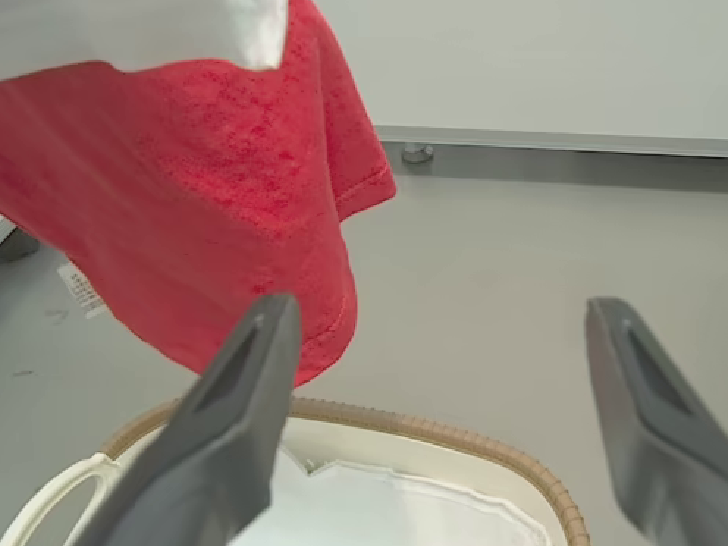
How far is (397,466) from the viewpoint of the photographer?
44.6 cm

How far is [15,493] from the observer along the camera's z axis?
2.054 feet

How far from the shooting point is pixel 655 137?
694 millimetres

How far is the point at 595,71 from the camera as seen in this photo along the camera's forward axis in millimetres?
666

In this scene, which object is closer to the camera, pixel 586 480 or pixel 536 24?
pixel 586 480

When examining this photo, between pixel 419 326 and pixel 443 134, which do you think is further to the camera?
pixel 443 134

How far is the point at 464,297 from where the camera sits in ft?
2.276

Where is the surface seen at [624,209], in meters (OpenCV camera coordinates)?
(0.276, -0.067, 0.741)

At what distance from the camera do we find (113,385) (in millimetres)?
693

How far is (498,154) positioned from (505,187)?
0.212ft

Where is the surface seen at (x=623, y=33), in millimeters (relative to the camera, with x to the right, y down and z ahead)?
(236, -218, 632)

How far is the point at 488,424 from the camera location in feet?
1.926

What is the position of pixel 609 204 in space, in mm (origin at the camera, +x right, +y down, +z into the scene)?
(264, -73, 752)

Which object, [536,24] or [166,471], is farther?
[536,24]

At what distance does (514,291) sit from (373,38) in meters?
0.286

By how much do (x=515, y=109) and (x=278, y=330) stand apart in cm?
66.5

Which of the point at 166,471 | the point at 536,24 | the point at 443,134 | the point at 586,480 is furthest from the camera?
the point at 443,134

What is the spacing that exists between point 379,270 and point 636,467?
2.152 feet

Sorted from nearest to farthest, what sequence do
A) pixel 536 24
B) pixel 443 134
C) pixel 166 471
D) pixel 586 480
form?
pixel 166 471 < pixel 586 480 < pixel 536 24 < pixel 443 134

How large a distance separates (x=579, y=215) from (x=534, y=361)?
0.202m

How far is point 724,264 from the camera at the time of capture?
0.663 metres

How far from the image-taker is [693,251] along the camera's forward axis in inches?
26.82

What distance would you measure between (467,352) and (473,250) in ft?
0.446
